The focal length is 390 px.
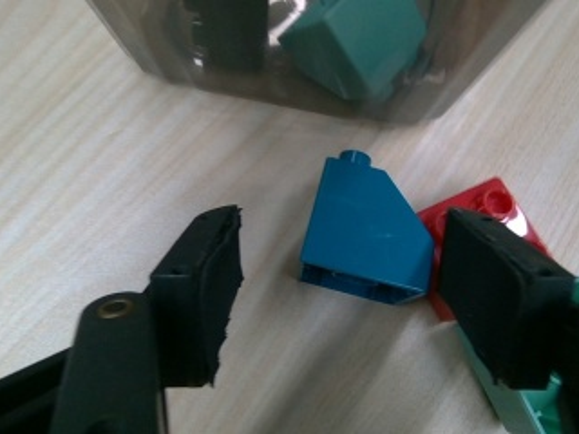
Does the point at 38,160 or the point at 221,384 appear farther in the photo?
the point at 38,160

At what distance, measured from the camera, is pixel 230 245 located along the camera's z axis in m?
0.088

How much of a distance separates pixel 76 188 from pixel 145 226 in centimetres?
2.8

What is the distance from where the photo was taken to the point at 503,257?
6.8cm

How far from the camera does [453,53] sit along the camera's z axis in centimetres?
9.5

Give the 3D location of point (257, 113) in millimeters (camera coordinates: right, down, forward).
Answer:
(-11, -38, 143)

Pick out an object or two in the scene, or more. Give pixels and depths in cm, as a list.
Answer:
- blue sloped brick [368, 228]: 9.7 cm
- teal brick [529, 404]: 8.4 cm
- red brick [487, 203]: 9.8 cm

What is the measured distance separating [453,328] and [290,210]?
0.064 m

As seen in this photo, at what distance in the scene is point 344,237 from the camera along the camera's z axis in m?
0.097

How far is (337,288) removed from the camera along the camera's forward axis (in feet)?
0.399

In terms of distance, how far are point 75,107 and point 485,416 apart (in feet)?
0.558

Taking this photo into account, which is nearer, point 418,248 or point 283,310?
point 418,248

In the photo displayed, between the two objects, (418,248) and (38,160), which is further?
(38,160)

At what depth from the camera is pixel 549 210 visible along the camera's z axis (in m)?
0.131

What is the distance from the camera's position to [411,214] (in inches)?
3.86

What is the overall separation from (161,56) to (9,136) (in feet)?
0.208

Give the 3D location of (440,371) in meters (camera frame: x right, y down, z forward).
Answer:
(0.045, 0.047, 0.116)

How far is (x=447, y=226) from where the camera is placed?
0.088 m
